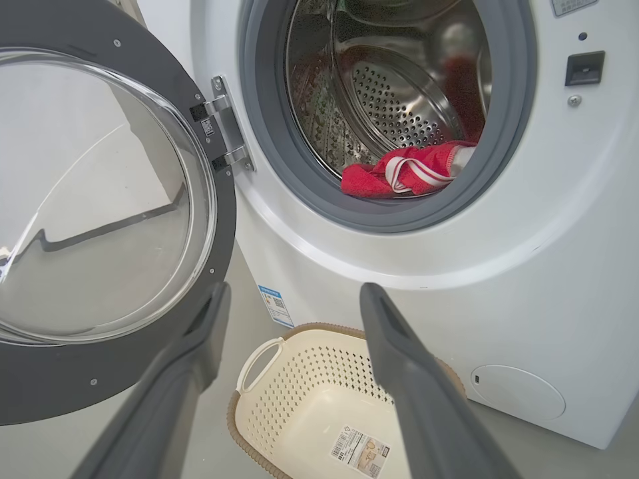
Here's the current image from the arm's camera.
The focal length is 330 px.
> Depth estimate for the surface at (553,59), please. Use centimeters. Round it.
Approx. 24 cm.
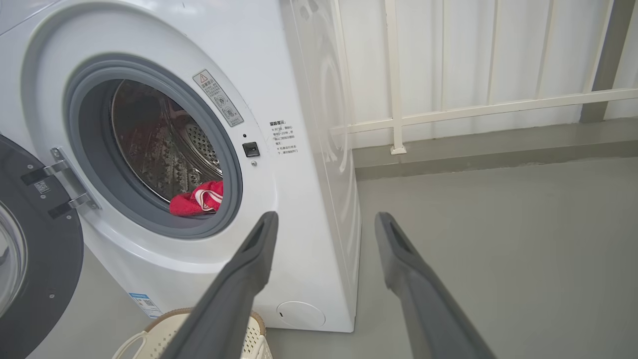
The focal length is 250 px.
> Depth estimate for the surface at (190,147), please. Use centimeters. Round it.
Approx. 70 cm.
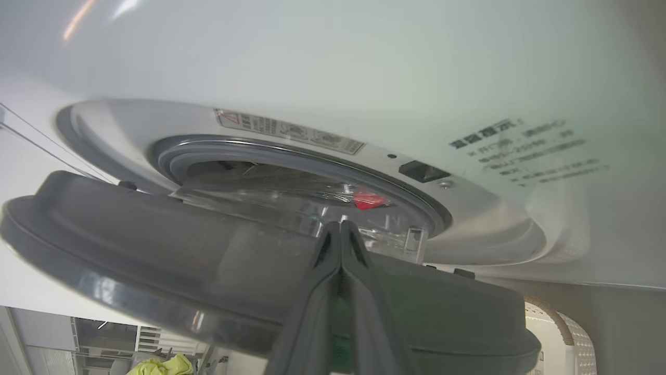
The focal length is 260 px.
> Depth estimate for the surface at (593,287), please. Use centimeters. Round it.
Approx. 37 cm.
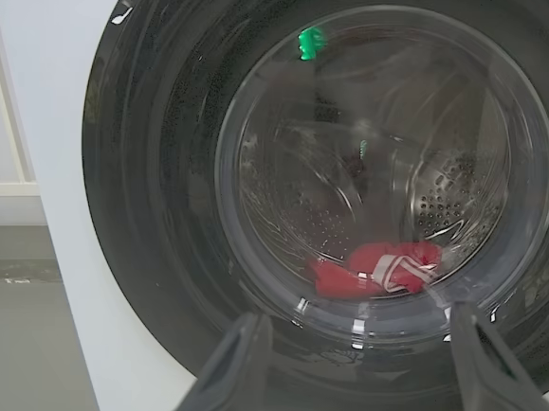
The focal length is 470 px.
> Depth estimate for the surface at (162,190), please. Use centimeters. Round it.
Approx. 38 cm.
